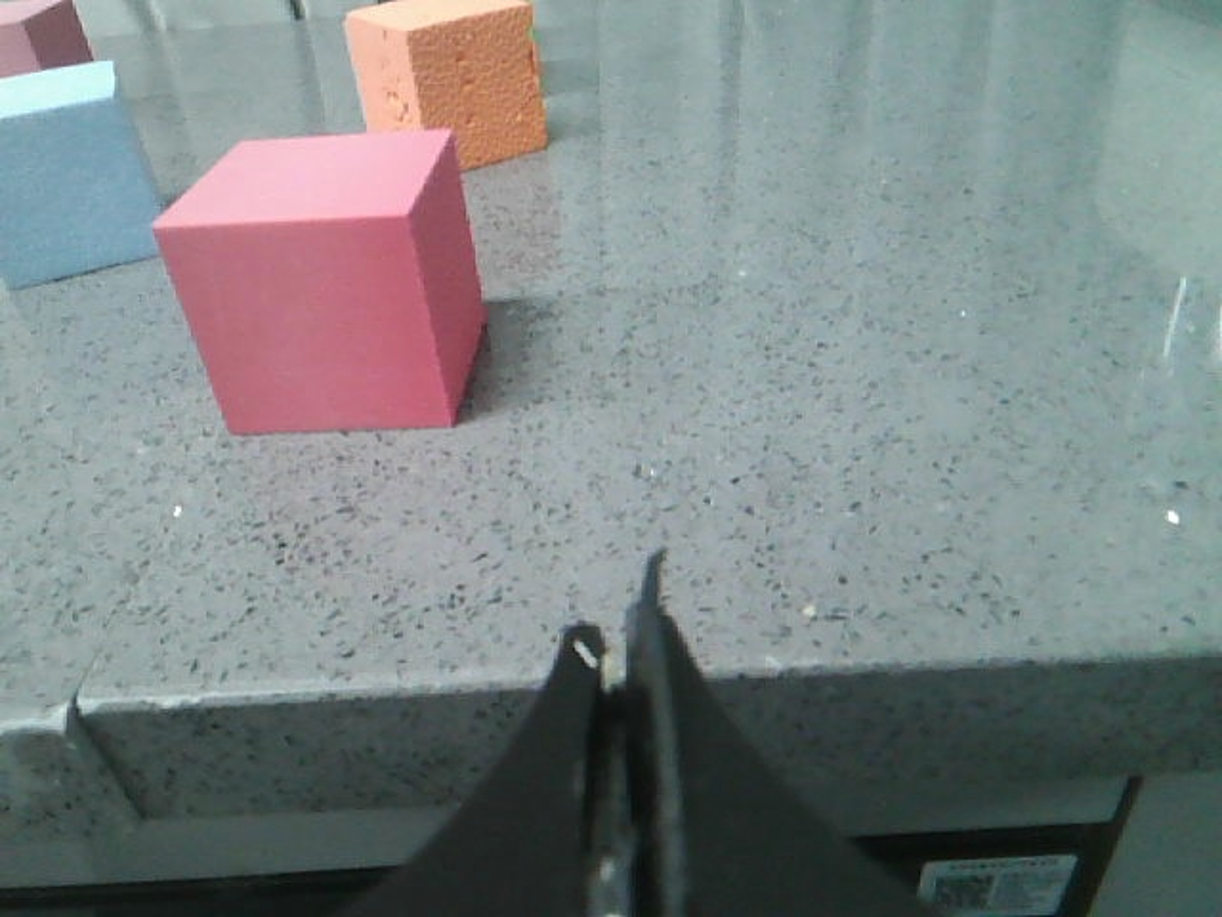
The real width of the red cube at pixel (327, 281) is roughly 82 millimeters.
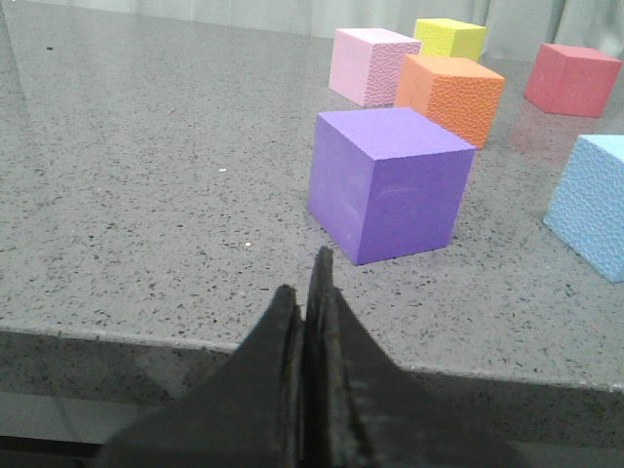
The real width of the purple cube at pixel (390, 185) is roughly 83 millimeters.
